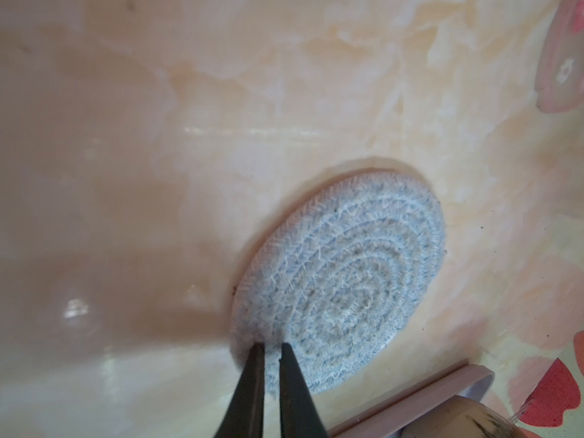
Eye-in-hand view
Between the spot at (105, 424) and the spot at (375, 392), the lens is nearest to the spot at (105, 424).
Measured from the camera, the spot at (212, 160) is 0.064 meters away.
Of the spot at (454, 38) and the spot at (192, 143), the one sitting further away is the spot at (454, 38).
The range from the camera to the spot at (502, 101) is 0.113 meters.
The direct distance between the spot at (192, 143) and the spot at (105, 424) works out to 0.096 meters.
Along the camera's viewing axis, the spot at (416, 215) is 0.109 meters out.
A string stretched from the spot at (416, 215) to the spot at (375, 392) would measure 0.134 meters.
